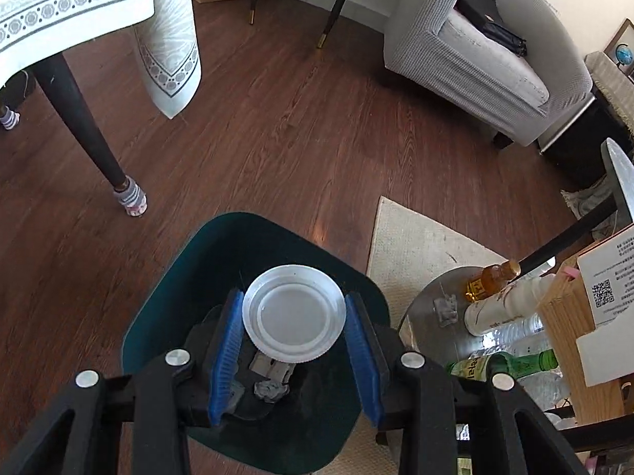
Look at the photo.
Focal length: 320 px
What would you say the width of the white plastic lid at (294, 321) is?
4 centimetres
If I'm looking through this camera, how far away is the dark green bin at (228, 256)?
39 centimetres
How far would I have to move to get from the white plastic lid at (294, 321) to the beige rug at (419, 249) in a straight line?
67 centimetres
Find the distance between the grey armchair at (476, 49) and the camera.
75 centimetres
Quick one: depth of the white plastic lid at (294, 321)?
12 centimetres
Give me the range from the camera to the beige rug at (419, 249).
72 centimetres
